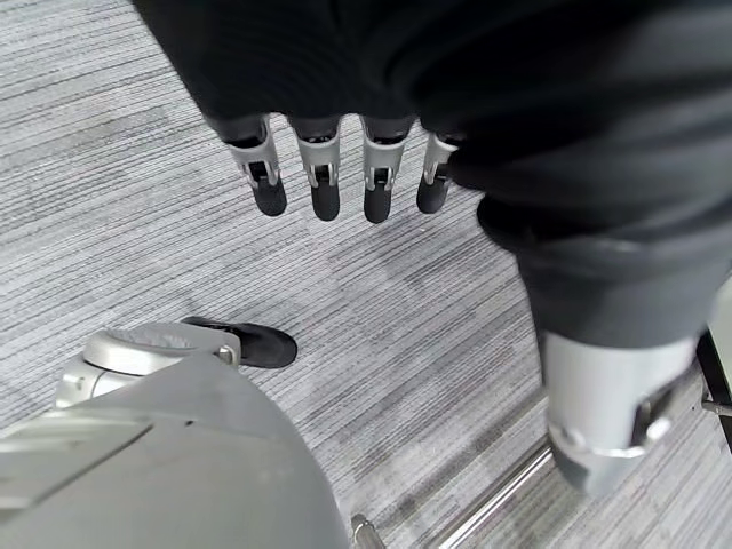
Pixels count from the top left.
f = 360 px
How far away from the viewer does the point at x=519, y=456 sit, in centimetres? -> 80.3cm.
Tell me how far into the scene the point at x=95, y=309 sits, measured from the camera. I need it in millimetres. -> 522mm.
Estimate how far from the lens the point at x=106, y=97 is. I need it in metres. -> 0.534m.
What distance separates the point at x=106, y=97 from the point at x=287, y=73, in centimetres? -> 66.0cm.
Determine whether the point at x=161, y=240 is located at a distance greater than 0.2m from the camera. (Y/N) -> Y.
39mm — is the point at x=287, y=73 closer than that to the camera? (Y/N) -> N.
